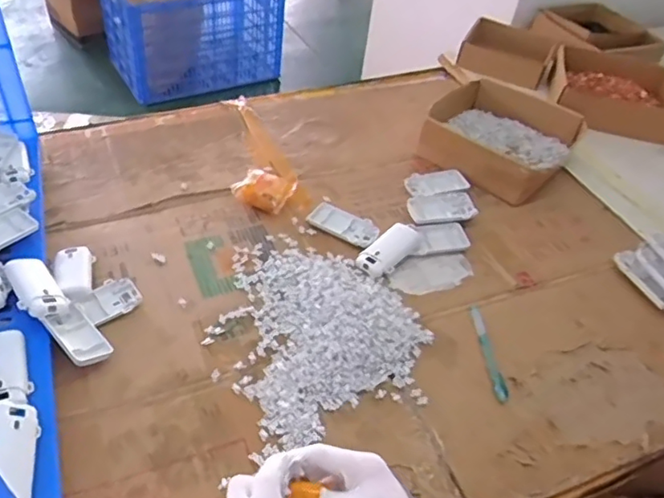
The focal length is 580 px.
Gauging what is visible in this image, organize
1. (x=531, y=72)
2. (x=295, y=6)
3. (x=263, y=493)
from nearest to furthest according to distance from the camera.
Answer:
1. (x=263, y=493)
2. (x=531, y=72)
3. (x=295, y=6)

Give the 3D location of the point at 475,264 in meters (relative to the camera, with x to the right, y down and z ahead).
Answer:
(0.186, 0.021, 0.764)

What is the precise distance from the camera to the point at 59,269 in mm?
663

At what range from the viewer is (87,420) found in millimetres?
551

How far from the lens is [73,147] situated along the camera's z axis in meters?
0.857

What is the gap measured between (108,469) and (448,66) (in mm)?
893

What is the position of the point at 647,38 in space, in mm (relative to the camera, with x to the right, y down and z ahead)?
(561, -375, 1071)

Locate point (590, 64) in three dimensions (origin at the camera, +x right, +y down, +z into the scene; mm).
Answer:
(451, -323, 1045)

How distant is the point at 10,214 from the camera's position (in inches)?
26.64

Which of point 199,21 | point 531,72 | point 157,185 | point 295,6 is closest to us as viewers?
point 157,185

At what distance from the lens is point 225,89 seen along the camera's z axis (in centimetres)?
213.1

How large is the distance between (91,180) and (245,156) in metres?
0.224

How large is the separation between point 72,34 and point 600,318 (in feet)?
6.993

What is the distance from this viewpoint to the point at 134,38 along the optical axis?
74.25 inches

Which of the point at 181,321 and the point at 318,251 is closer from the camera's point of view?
the point at 181,321

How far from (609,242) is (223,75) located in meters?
1.642

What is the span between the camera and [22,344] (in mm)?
571

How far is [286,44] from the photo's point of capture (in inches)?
89.07

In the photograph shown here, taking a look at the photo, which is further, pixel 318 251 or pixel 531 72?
pixel 531 72

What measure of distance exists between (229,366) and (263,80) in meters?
1.733

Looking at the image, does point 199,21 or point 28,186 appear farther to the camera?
point 199,21

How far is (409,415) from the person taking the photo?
1.986ft

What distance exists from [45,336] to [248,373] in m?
0.216
